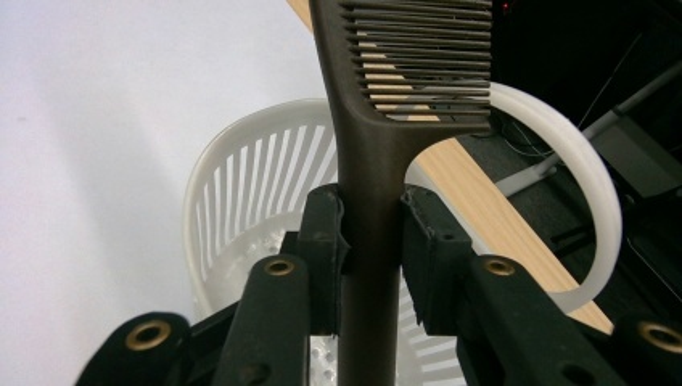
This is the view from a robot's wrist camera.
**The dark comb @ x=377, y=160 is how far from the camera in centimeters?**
8.0 cm

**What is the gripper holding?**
The gripper is holding a dark comb by its handle.

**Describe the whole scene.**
A black gripper holds a dark comb upright by its handle above a white plastic basket with slotted sides and a curved handle. The basket sits on a white surface with a light wood edge. Beyond the edge is a dark area with cables and a grey metal bar.

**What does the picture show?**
It shows a dark comb gripped between two black jaws, with a white slotted basket behind it on a white table.

